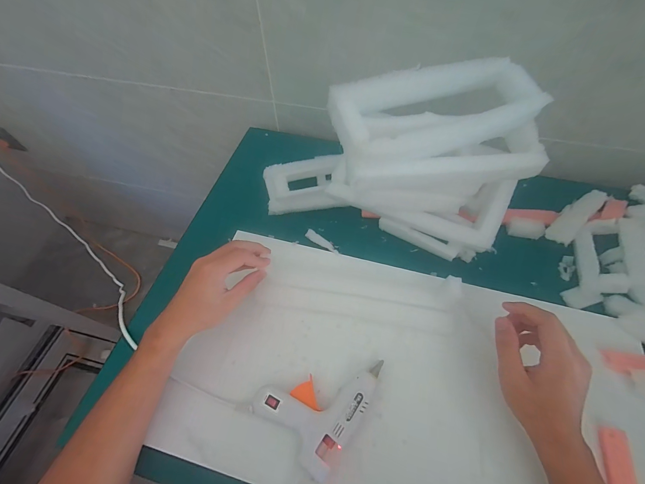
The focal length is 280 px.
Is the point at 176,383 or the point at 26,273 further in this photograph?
the point at 26,273

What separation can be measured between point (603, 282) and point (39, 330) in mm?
1550

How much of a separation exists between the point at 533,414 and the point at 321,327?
9.54 inches

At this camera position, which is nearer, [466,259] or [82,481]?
[82,481]

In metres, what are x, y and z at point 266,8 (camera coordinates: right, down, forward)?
(-0.091, -0.379, 0.449)

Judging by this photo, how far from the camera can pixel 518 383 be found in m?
0.274

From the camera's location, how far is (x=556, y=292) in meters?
0.418

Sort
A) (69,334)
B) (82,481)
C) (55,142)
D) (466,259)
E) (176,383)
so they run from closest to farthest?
(82,481) < (176,383) < (466,259) < (55,142) < (69,334)

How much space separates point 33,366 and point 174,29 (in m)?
1.260

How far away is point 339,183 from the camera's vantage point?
1.352 feet

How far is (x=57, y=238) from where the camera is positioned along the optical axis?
1.315m

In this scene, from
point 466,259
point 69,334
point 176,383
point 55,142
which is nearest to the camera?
point 176,383

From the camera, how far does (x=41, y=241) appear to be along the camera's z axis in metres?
1.297

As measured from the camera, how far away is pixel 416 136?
304 mm

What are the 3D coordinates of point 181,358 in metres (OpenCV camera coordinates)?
(-0.178, 0.147, 0.349)

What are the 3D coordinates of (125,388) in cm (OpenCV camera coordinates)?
(-20.3, 15.1, 28.4)

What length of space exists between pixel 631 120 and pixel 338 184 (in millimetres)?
527

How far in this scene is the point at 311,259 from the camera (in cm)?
43.4

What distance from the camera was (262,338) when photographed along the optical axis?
0.377m

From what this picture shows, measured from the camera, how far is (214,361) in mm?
356

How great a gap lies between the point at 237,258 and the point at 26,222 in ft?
5.053

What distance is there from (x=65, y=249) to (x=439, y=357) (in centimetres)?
168.0

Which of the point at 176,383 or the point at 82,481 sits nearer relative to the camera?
the point at 82,481
